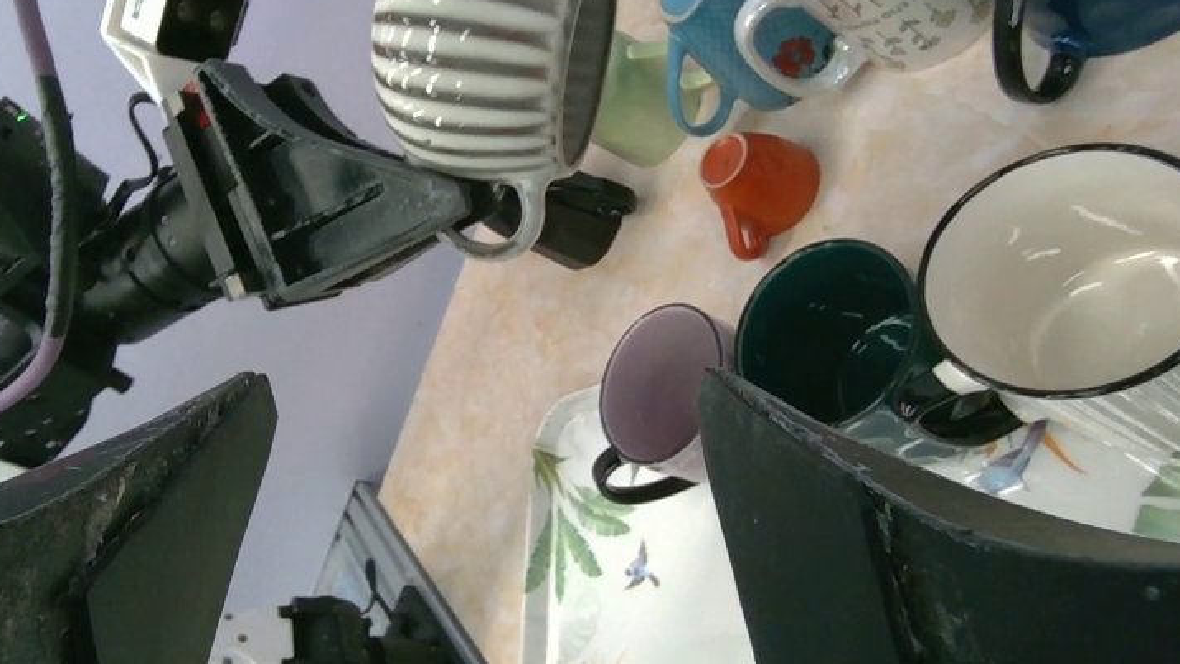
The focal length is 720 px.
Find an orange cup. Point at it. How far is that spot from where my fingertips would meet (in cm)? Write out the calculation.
Where the fingertips would meet: pixel (484, 384), depth ≈ 14.9 cm
Orange cup: pixel (758, 166), depth ≈ 43.4 cm
Forward = object depth - fingertip depth = 43.4 - 14.9 = 28.5 cm
Right of the fingertips ≈ 15.9 cm
Down from the fingertips ≈ -9.3 cm
Straight-line distance = √(forward² + right² + down²) = √(28.5² + 15.9² + (-9.3)²) = 33.9 cm
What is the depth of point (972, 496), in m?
0.084
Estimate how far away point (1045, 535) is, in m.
0.066
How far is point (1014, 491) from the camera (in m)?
0.305
